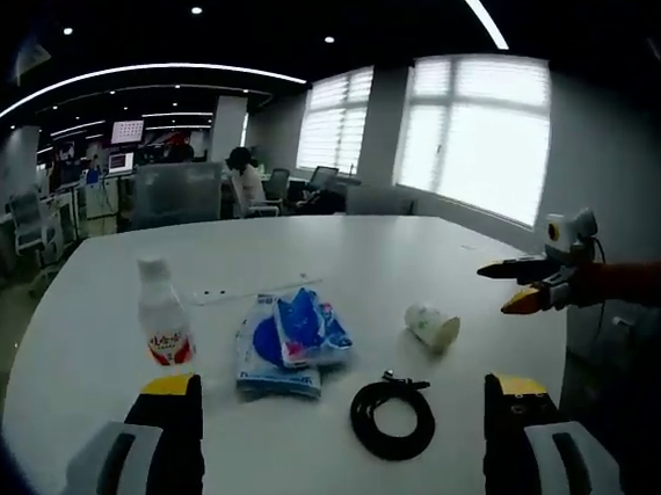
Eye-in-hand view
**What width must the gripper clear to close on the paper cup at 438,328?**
My estimate is 5.5 centimeters.

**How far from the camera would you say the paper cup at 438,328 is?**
It's 37.2 centimeters away.

